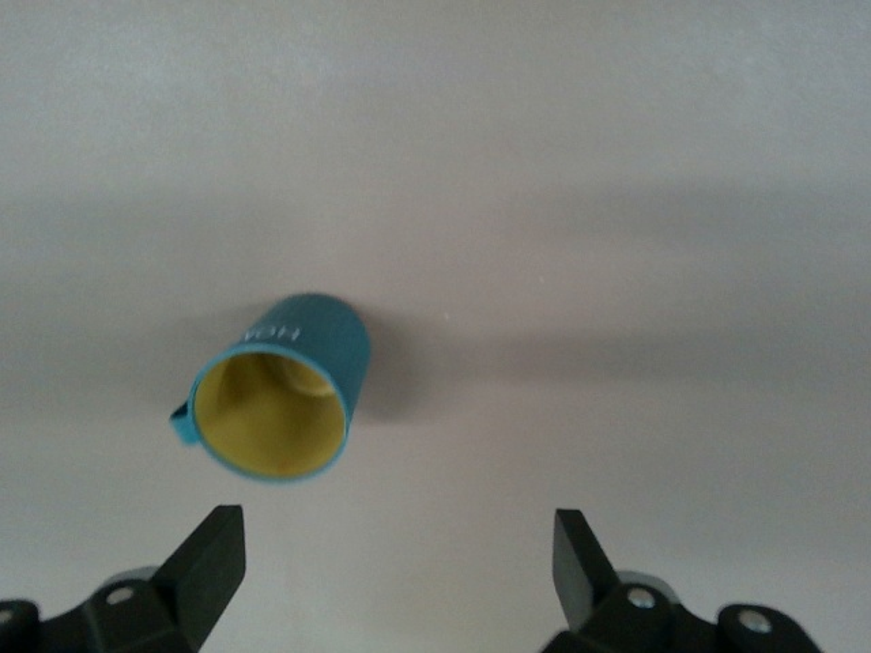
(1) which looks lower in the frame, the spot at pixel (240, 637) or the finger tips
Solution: the spot at pixel (240, 637)
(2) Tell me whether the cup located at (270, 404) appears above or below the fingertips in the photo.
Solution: above
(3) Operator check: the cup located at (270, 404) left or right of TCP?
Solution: left
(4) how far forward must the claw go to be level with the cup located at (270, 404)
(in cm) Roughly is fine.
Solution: 18
